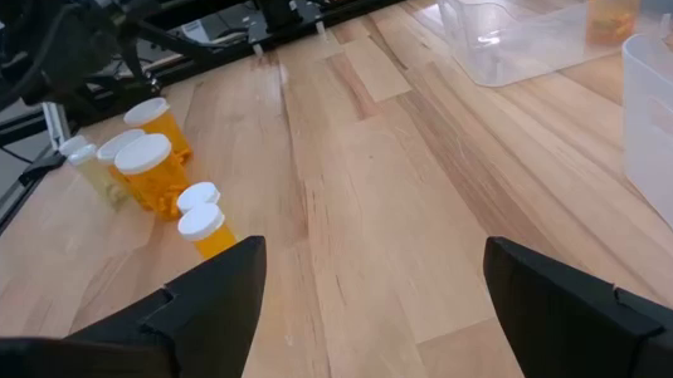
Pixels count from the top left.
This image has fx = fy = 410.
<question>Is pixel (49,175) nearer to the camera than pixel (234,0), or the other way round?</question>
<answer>I'd say pixel (49,175).</answer>
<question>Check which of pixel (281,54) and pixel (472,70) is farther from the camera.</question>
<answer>Farther: pixel (281,54)</answer>
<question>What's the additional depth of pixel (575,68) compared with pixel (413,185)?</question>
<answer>Roughly 55 mm.</answer>
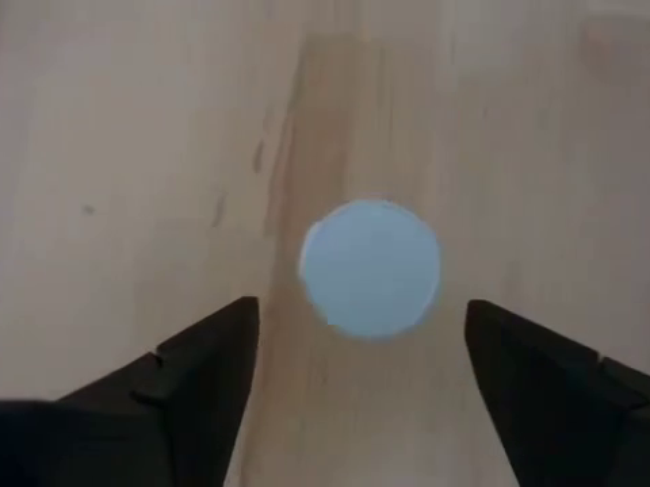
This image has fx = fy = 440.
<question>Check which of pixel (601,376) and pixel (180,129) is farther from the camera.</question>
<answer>Farther: pixel (180,129)</answer>
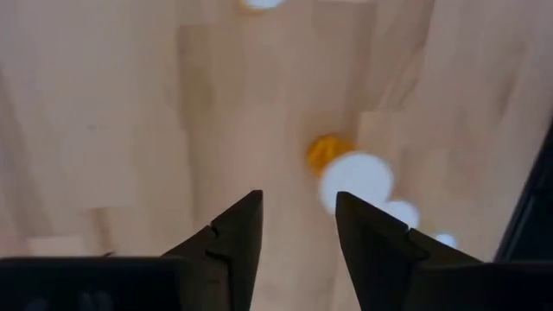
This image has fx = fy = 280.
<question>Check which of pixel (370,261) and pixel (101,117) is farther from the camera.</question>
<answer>Farther: pixel (101,117)</answer>
